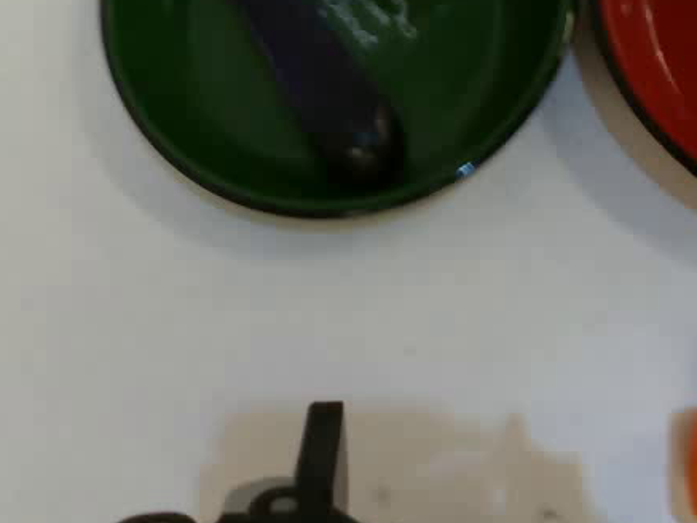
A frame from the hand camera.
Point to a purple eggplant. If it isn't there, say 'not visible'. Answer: (291, 39)
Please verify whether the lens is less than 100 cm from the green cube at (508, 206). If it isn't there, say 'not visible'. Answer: not visible
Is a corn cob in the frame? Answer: nope
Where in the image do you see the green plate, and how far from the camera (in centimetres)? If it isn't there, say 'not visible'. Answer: (185, 86), 47.2 cm
